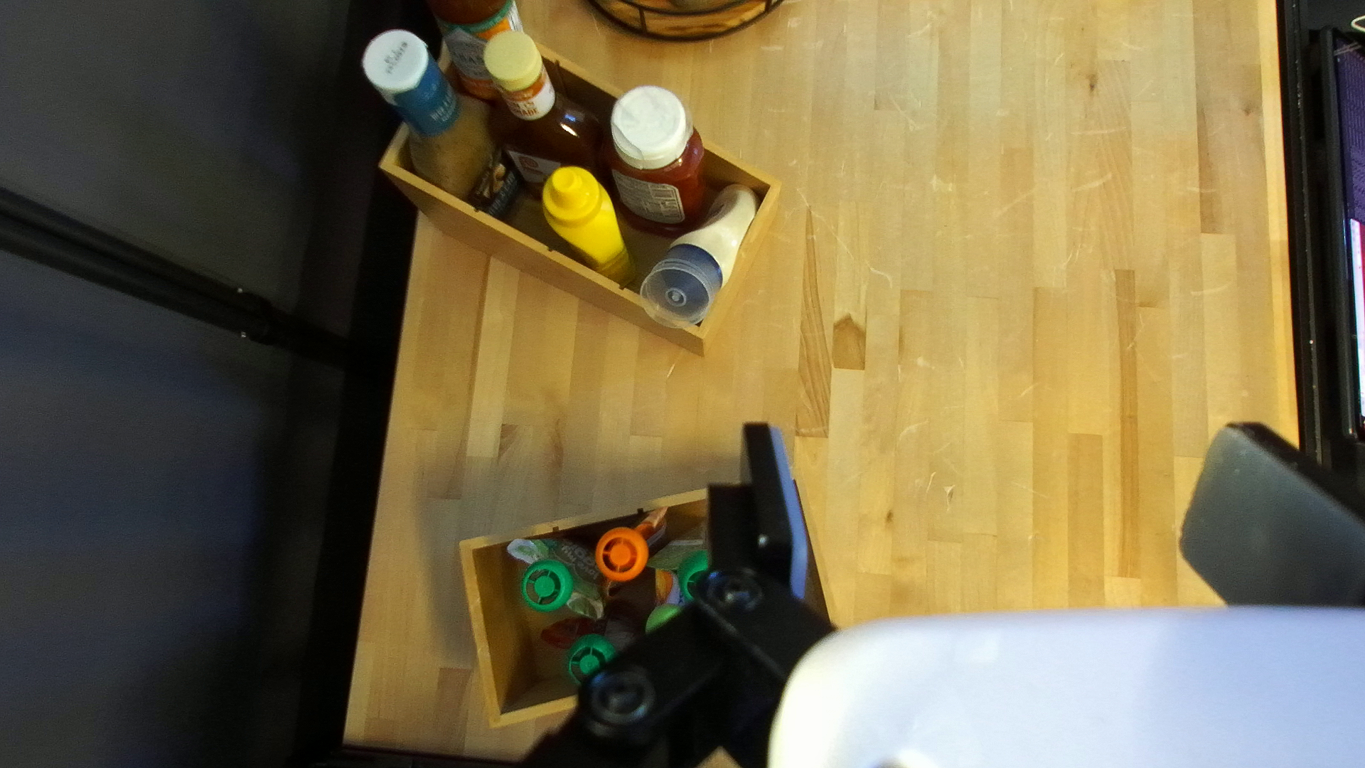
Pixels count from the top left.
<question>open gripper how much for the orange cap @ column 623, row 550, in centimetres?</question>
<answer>3.2 centimetres</answer>
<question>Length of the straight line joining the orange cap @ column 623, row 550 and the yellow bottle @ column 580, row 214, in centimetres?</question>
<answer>23.4 centimetres</answer>
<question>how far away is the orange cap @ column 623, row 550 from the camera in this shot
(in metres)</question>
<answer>0.458 metres</answer>
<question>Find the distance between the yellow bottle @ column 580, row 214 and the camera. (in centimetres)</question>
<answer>52.3 centimetres</answer>
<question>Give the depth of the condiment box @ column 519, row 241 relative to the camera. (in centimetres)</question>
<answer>57.2 centimetres</answer>
